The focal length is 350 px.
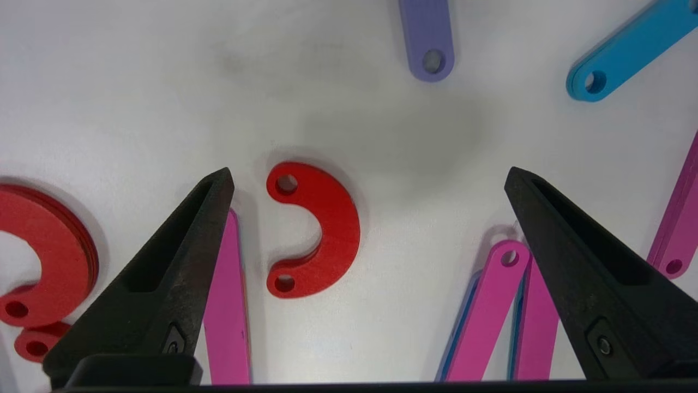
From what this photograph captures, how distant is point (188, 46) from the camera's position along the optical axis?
143 mm

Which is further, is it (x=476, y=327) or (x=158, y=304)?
(x=476, y=327)

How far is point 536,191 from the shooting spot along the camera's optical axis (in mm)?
104

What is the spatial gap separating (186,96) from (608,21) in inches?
7.38

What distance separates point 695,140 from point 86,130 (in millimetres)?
287

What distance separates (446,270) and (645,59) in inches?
5.14

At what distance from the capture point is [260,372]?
0.647ft

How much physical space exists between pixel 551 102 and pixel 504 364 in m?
0.153

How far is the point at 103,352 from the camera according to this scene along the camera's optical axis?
0.062 m

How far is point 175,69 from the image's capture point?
145mm

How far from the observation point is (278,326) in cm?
18.8

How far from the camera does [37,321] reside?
16.8 cm

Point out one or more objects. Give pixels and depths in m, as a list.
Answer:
- single red curve (341, 228): 0.168 m
- short purple strip (426, 38): 0.143 m

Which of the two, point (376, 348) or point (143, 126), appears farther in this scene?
point (376, 348)

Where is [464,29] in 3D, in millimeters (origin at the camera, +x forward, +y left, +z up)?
(150, -51, 70)

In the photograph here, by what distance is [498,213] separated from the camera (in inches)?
7.01

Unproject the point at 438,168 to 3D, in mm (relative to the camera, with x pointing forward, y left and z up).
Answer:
(168, -44, 12)

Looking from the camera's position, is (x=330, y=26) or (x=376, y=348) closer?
(x=330, y=26)
